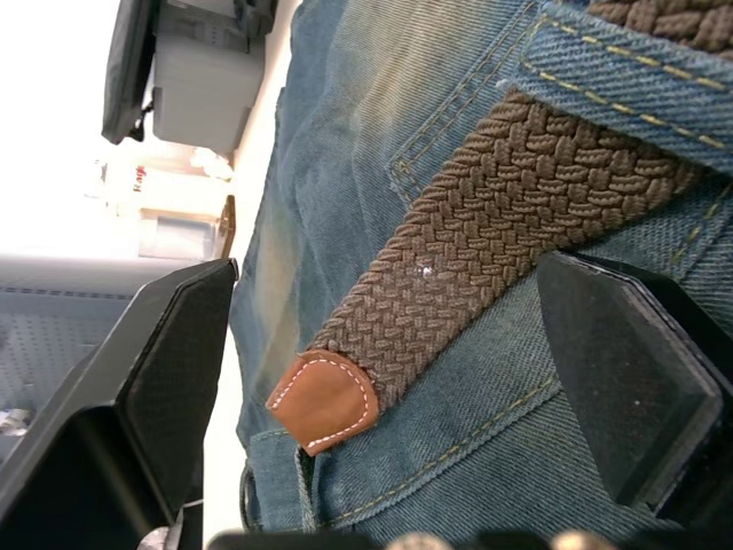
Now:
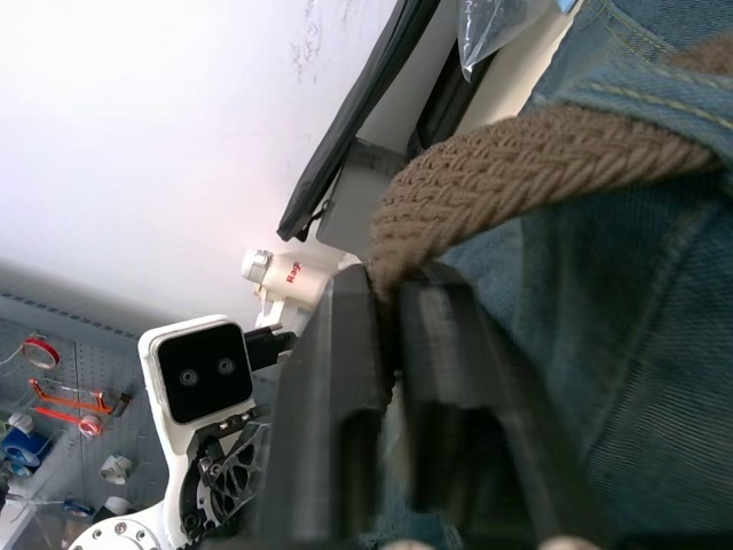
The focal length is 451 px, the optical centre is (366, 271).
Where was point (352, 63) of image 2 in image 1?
out of view
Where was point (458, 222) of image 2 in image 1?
moved
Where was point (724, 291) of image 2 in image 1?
moved
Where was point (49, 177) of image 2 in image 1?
out of view
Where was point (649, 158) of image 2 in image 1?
moved
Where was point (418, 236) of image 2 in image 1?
moved
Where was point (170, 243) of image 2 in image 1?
out of view
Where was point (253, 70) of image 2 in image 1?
out of view
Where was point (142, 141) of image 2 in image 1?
out of view
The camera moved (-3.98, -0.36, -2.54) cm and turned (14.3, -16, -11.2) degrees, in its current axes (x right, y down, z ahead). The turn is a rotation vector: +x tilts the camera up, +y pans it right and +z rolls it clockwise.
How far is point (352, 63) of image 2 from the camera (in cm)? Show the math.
Match in image 1: out of view, so can't triangulate
Depth ≈ 66.8 cm
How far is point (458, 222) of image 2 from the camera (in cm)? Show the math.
Match in image 1: it moved, so can't triangulate
Depth ≈ 6.9 cm
